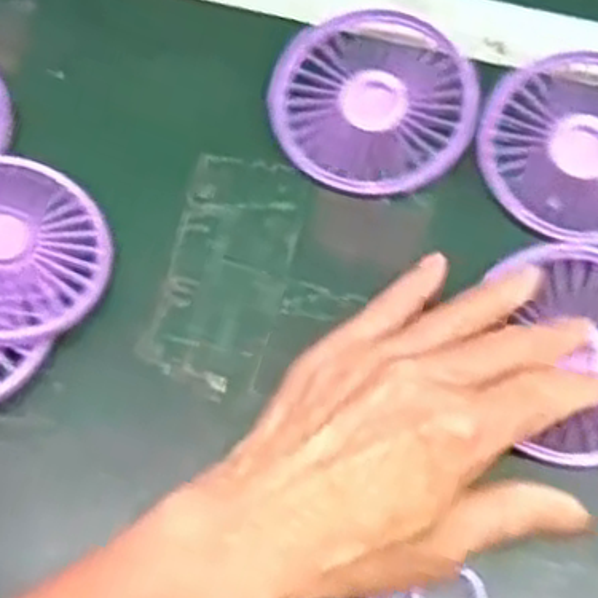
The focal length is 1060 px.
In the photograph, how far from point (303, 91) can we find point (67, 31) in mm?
125

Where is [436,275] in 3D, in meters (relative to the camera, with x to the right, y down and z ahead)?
(0.054, -0.010, 0.417)

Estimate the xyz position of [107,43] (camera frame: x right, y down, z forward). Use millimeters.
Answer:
(-91, -122, 500)

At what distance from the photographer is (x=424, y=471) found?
1.160 ft

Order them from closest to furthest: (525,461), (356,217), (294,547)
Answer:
1. (294,547)
2. (525,461)
3. (356,217)

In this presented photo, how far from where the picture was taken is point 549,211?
0.453m

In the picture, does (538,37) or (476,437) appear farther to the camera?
(538,37)

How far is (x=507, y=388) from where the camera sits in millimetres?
377

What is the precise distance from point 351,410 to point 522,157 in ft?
0.522

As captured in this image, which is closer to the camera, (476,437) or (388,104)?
(476,437)

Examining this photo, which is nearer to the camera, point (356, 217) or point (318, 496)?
point (318, 496)

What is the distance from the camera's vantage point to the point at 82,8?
0.508 m

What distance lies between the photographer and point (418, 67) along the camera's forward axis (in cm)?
47.1

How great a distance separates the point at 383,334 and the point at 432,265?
4.3 cm

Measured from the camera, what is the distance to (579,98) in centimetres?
46.3

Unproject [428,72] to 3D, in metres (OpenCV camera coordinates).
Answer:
(0.058, -0.102, 0.470)

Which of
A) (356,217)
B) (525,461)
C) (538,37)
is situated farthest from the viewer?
(538,37)

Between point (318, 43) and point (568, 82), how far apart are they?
0.113m

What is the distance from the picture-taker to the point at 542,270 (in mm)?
434

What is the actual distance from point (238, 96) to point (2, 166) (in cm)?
11.0

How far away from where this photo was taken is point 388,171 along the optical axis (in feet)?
1.505

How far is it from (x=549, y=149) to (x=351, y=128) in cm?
8.7

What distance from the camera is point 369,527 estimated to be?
1.154ft
